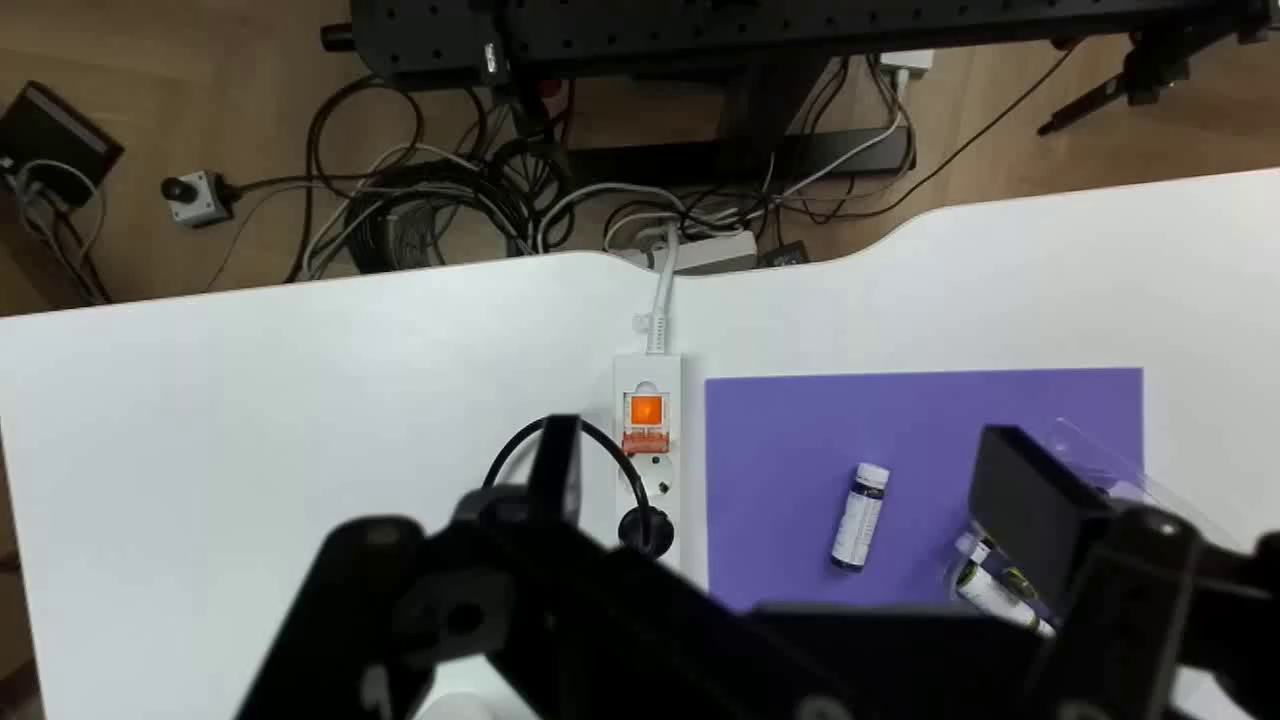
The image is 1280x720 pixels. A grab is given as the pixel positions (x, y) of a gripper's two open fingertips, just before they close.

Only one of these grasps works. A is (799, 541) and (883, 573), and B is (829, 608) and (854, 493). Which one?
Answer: A

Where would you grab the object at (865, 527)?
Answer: [[827, 506], [882, 522]]

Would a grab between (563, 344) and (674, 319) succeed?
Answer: No

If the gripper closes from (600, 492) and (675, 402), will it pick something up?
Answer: No

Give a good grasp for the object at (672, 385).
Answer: [[585, 452], [692, 452]]

